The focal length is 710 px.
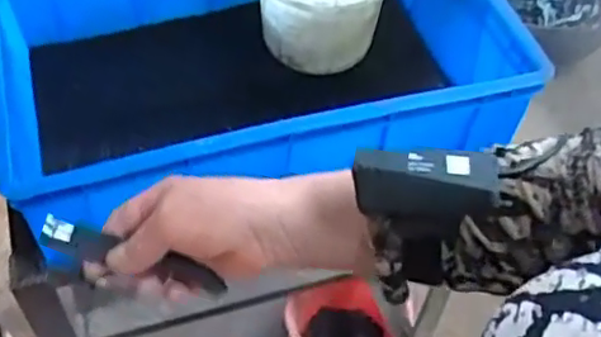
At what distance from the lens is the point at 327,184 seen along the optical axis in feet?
1.361

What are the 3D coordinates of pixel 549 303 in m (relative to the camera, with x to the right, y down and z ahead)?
(0.083, 0.045, 0.249)

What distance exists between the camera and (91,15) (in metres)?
0.864

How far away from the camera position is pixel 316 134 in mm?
660

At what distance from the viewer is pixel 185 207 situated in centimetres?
41.2

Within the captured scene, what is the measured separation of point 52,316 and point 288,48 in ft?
1.311

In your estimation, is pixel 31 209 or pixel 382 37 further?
pixel 382 37

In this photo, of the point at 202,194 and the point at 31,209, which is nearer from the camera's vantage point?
the point at 202,194

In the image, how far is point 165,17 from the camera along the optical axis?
0.921 metres

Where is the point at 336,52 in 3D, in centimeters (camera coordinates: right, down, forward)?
(4.3, -14.0, 86.4)

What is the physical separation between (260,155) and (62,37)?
37.5cm

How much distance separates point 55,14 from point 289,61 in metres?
0.291

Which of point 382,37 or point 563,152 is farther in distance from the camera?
point 382,37

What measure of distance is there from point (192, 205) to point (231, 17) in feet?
1.890

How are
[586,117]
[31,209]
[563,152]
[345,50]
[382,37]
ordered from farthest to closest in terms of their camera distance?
[586,117]
[382,37]
[345,50]
[31,209]
[563,152]

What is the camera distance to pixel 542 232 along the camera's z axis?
384 mm

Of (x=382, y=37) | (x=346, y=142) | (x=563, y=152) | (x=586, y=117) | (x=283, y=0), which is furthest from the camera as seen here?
(x=586, y=117)

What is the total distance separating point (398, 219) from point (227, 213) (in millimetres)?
99

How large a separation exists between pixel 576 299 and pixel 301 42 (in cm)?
62.8

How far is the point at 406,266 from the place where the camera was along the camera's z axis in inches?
16.11

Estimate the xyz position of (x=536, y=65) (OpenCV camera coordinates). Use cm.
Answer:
(22.3, -9.9, 69.4)

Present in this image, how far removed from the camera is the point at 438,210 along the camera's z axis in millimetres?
372

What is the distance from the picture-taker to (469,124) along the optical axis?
2.338ft
